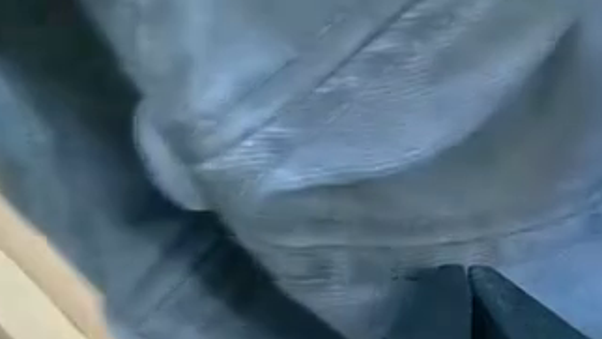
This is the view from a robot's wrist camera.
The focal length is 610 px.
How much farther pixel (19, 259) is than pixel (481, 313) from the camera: 23.8 cm.
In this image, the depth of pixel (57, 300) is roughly 32.4 cm.
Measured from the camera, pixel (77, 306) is 32.1 cm away.
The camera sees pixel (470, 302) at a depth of 8.4 cm.
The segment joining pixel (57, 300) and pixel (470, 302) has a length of 28.3 cm.
